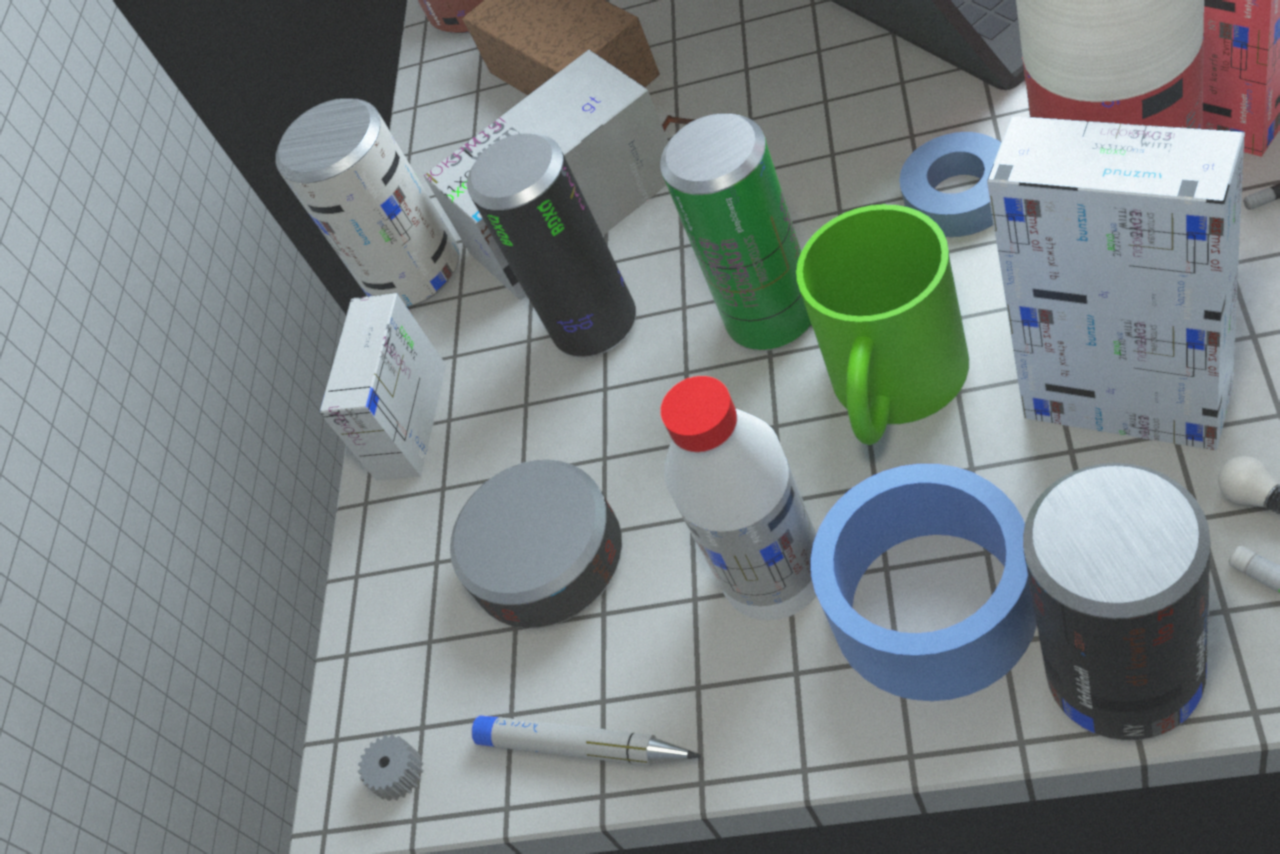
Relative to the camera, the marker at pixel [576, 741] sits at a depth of 26.0 in.
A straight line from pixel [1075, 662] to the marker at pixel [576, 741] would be 9.3 in long.
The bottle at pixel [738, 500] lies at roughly 23.6 in from the camera.
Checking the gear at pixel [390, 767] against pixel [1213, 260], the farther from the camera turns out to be the gear at pixel [390, 767].
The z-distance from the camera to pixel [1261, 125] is 28.7 in.
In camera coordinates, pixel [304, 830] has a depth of 27.3 in.
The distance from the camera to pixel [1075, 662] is 21.6 in.
